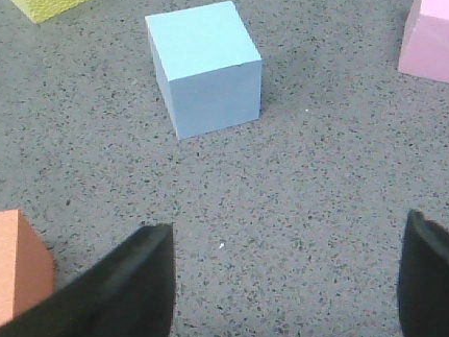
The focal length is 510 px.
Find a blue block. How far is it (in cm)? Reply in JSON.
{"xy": [206, 57], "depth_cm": 31.6}
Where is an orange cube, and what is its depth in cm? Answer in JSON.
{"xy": [2, 263], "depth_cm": 23.0}
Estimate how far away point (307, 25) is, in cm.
43.2
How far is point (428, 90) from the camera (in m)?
0.398
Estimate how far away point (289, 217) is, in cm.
32.3
